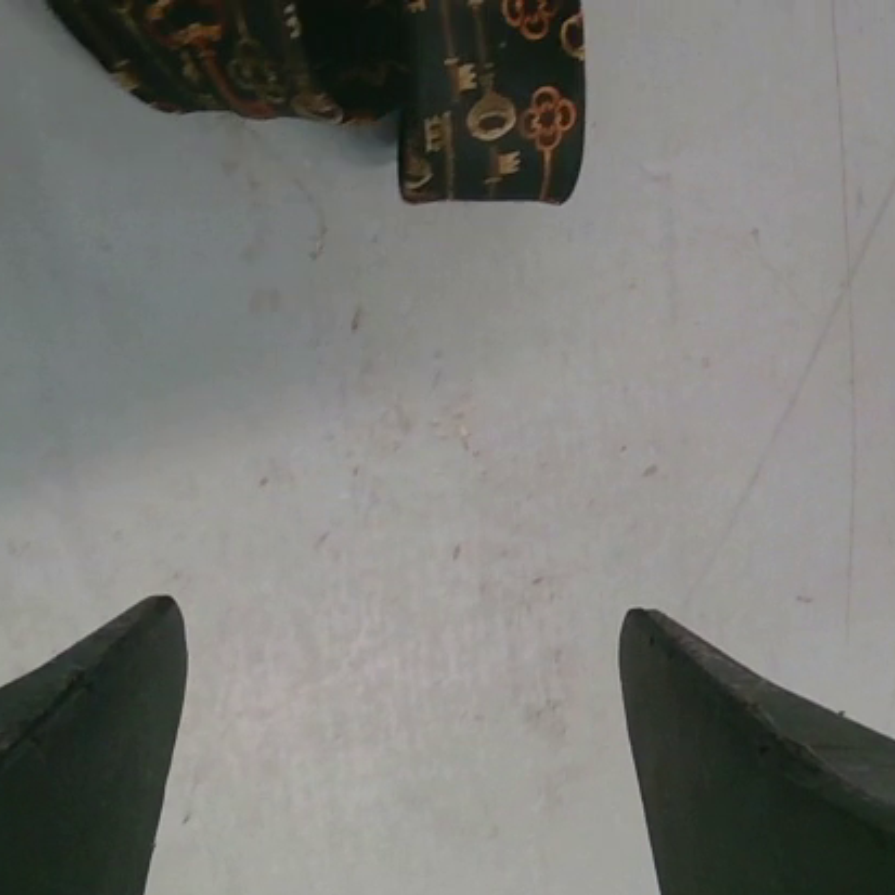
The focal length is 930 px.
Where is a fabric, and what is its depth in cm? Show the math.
Position in the image: (462, 63)
Edges: (144, 101), (581, 101)
Apparent span = 581 - 144 = 437 px
Real span ≈ 8.2 cm
Distance from the camera = focal length · real span / apparent span = 930 · 8.2 / 437 = 17.5 cm
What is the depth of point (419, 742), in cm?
24.2
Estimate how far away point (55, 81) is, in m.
0.178
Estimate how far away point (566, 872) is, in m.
0.271
